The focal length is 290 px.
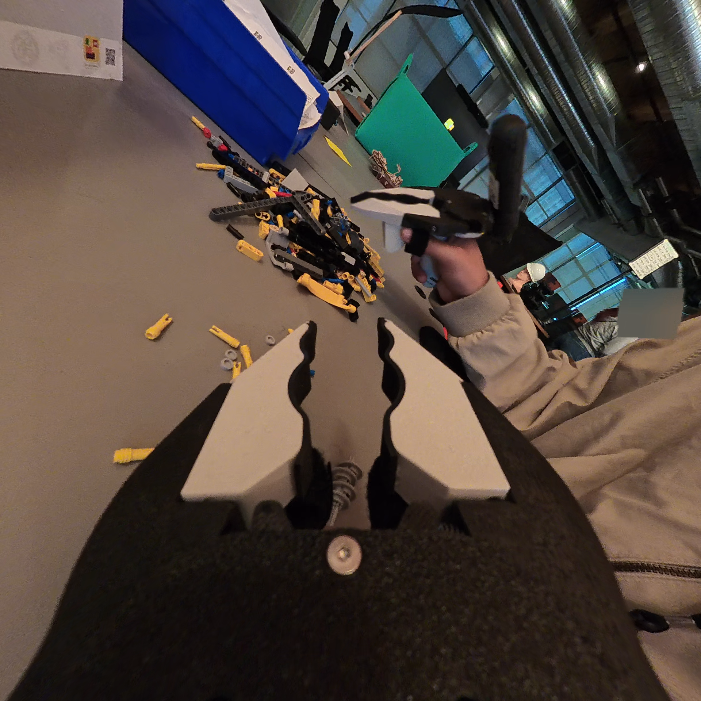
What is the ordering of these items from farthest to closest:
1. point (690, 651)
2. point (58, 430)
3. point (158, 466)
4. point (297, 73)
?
point (297, 73), point (690, 651), point (58, 430), point (158, 466)

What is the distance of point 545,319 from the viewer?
12.080ft

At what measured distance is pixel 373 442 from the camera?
249 mm

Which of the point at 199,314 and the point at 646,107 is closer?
the point at 199,314

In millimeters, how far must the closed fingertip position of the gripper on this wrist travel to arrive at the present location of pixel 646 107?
5681

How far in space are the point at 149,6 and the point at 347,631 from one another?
52.2cm

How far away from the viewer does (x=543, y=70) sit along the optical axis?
162.07 inches

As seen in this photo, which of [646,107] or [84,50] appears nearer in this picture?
[84,50]

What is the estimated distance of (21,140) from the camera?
17.8 centimetres

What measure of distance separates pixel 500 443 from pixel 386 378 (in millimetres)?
48

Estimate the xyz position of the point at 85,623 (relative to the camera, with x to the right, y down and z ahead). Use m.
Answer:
(-0.041, 0.042, 0.045)

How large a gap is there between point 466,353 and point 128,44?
0.540 m

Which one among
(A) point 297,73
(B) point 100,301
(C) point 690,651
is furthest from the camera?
(A) point 297,73

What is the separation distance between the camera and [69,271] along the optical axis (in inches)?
6.14

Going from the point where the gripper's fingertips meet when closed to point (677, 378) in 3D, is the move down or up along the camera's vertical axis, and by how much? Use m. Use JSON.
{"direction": "down", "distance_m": 0.043}

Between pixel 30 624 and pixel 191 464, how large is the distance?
0.088 metres

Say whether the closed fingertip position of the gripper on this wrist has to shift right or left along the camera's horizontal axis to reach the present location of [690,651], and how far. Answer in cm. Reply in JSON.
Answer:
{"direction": "right", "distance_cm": 22.7}

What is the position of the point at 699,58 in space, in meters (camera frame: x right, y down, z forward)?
(2.719, -2.278, 2.292)

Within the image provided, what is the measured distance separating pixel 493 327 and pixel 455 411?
339 millimetres

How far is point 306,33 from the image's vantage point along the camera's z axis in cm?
487.4

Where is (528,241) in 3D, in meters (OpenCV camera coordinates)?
(0.708, -0.432, 1.169)

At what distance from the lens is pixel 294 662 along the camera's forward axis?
0.039 metres

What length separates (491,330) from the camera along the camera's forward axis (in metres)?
0.380

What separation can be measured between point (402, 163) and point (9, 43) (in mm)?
1239

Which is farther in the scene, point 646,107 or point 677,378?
point 646,107

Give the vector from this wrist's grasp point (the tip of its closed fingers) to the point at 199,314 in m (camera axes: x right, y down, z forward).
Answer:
(-0.102, -0.010, 0.046)

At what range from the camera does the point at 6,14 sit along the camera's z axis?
0.184 meters
